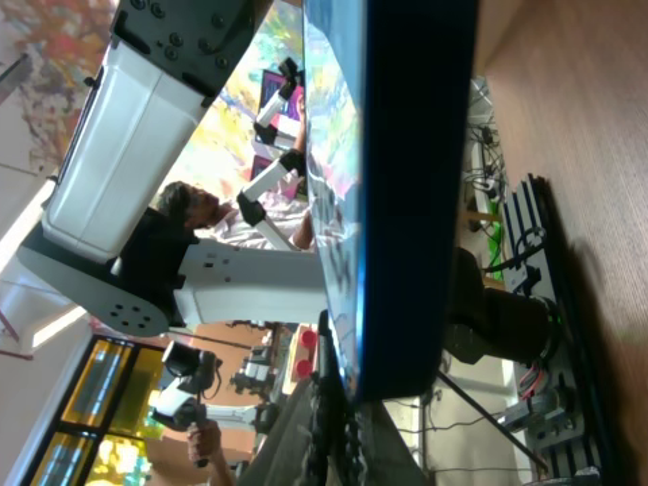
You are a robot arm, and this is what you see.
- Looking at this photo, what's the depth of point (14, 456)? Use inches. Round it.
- Maybe 135in.
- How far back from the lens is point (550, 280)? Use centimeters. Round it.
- I'd say 41cm.
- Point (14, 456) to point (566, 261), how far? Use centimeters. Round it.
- They're about 431cm apart.
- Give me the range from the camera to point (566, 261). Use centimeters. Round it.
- I'd estimate 44cm.
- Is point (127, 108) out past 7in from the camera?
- yes
